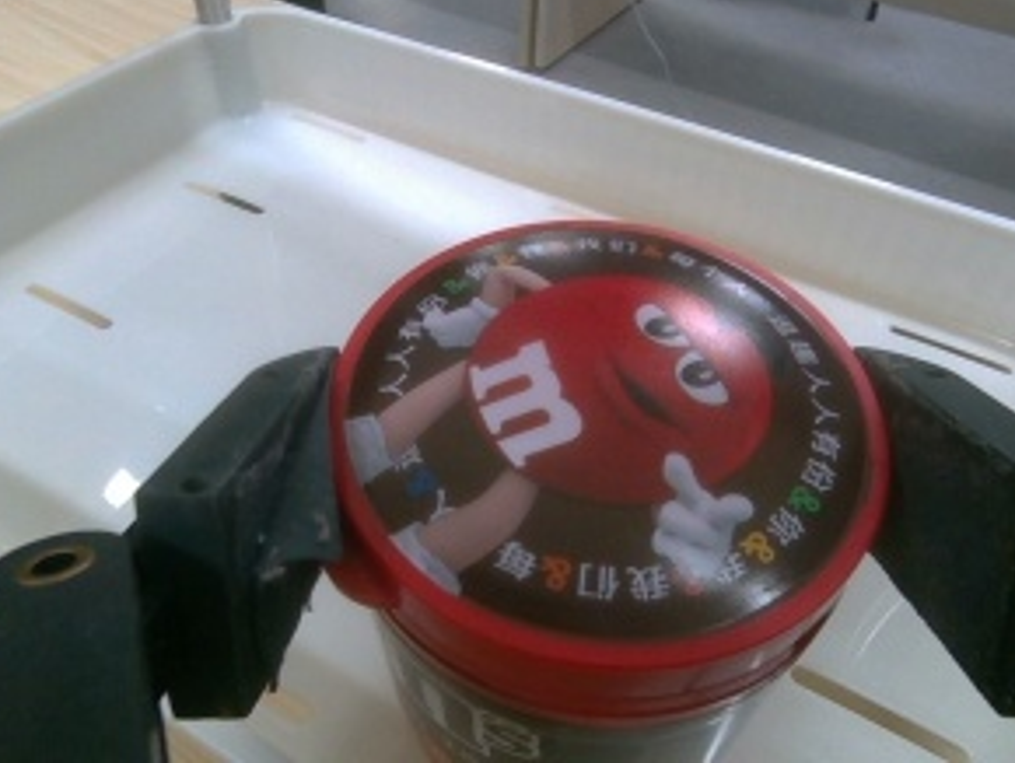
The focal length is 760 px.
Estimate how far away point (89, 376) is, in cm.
20.4
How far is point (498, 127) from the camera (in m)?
0.269
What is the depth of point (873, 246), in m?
0.231
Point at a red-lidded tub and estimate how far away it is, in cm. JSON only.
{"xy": [607, 449], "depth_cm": 8.0}
